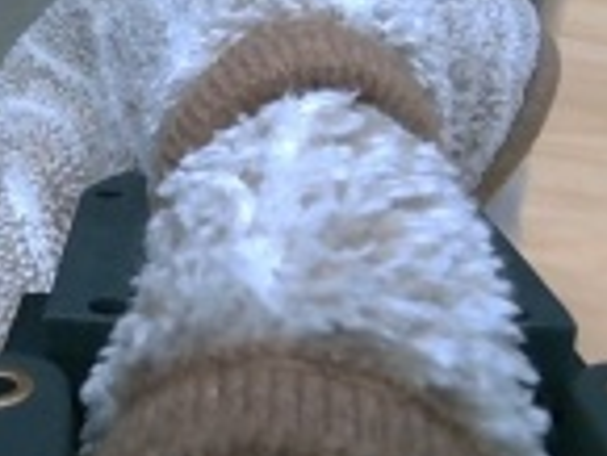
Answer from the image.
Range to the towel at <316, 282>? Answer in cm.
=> The towel at <316, 282> appears at a camera distance of 7.0 cm.
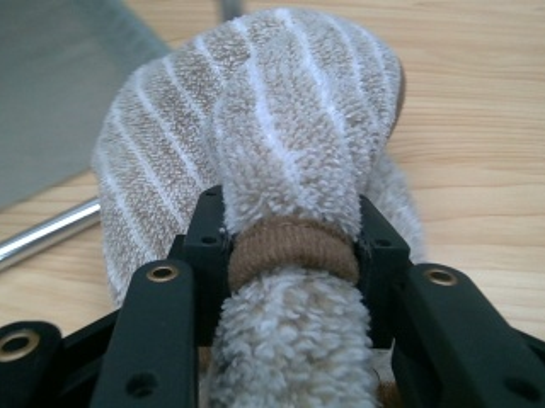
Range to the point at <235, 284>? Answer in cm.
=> The point at <235, 284> appears at a camera distance of 7.3 cm.
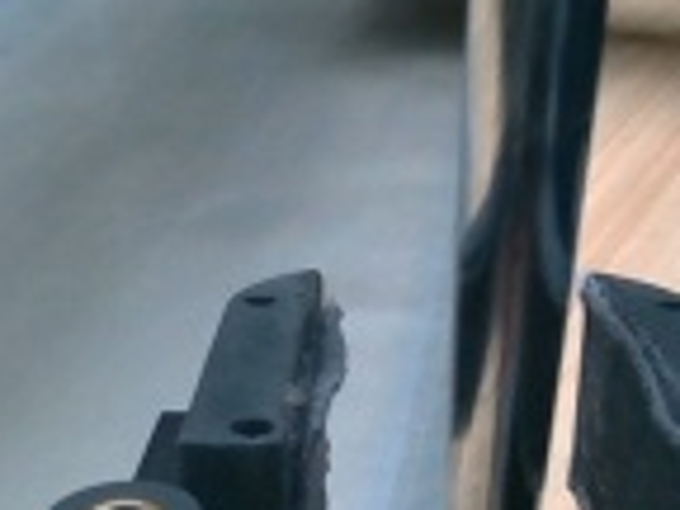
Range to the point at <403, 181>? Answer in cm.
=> The point at <403, 181> appears at a camera distance of 34.6 cm.
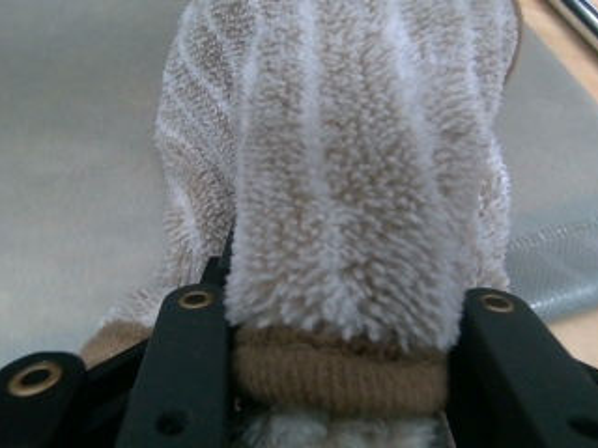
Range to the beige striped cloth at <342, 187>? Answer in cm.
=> The beige striped cloth at <342, 187> appears at a camera distance of 7.4 cm.
